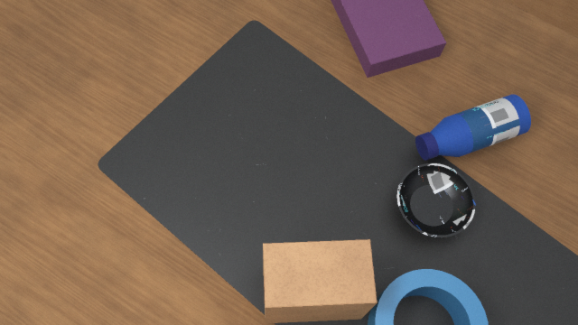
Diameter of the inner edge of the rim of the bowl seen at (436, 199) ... 8.2 centimetres
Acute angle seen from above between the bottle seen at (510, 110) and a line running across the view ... 21 deg
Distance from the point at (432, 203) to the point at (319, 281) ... 19.9 centimetres
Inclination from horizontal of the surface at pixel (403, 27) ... 0 deg
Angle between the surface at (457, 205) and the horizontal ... 36 deg
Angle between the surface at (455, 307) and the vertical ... 0 deg
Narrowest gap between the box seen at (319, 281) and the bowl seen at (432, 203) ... 6.7 centimetres
